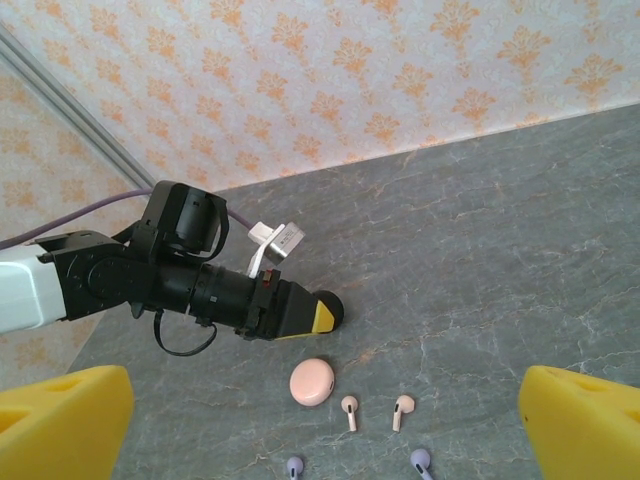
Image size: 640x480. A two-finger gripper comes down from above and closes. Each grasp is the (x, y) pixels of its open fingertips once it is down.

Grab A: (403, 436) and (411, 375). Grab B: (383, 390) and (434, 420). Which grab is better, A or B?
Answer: B

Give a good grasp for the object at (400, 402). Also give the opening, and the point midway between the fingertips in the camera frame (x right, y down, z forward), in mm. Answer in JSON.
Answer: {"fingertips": [[381, 399], [424, 430]], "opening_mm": 50, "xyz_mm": [72, 165, 361]}

